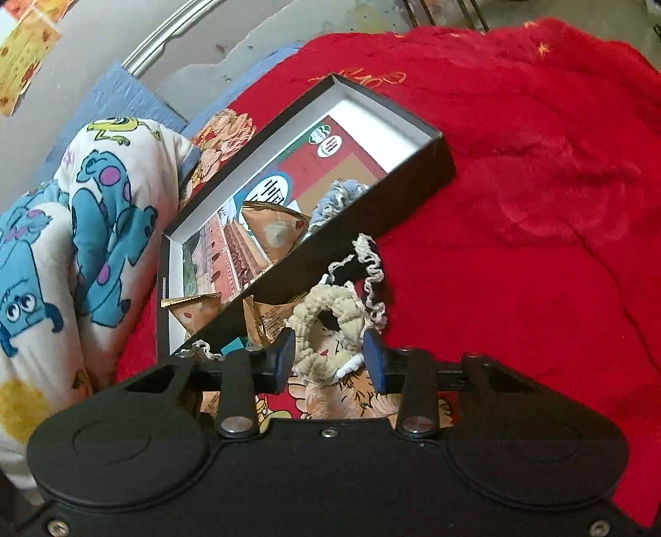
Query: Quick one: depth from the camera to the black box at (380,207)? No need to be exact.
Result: 21 centimeters
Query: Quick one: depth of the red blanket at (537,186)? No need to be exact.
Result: 17 centimeters
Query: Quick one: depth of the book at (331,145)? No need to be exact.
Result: 31 centimeters
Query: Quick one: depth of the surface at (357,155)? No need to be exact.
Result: 28 centimeters
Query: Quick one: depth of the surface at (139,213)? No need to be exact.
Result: 39 centimeters
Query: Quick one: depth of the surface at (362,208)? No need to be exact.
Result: 21 centimeters
